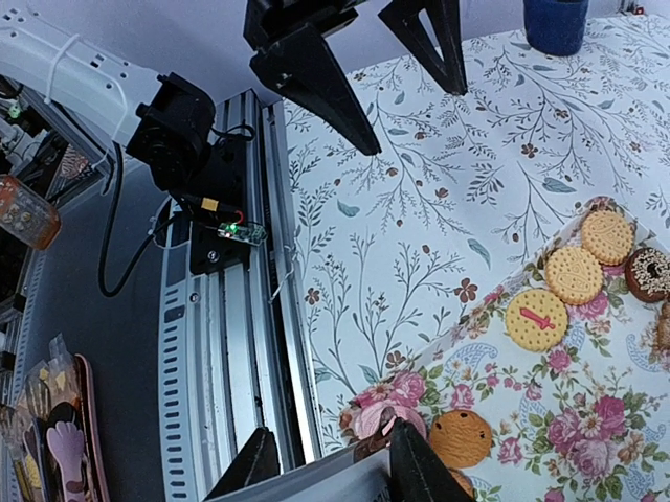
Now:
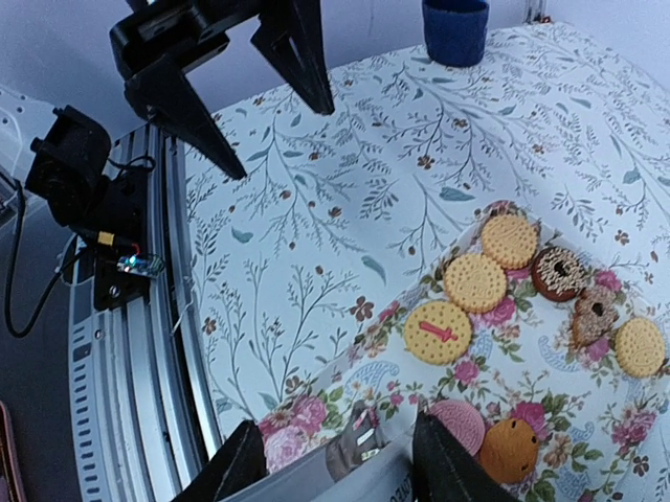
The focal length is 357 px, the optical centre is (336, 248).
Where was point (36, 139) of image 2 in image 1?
[141, 105]
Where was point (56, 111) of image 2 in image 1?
[160, 78]
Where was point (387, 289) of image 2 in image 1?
[491, 273]
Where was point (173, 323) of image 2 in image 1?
[272, 291]
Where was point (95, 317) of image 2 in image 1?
[191, 280]
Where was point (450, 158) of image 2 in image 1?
[552, 149]
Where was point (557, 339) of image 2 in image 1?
[643, 338]
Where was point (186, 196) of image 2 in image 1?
[289, 166]
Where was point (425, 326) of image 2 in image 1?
[526, 313]
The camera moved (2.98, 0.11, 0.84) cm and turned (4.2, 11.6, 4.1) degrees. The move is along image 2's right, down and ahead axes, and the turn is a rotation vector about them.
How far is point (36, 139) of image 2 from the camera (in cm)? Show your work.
In image 1: (141, 105)
Lens distortion: too large to triangulate
Depth by eye ≈ 21.5 cm
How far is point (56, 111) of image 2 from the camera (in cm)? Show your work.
In image 1: (160, 78)
Lens distortion: too large to triangulate
Depth by eye ≈ 23.8 cm
